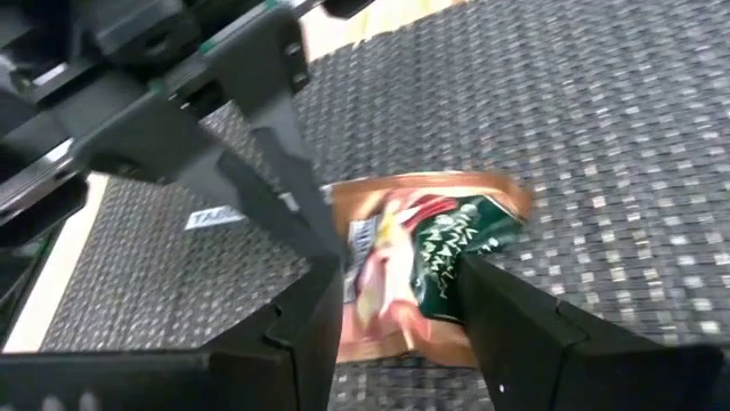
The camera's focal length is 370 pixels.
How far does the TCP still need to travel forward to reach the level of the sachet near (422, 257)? 0.2 in
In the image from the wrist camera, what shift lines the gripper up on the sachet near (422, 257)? Right: 0.2 in / up: 0.0 in
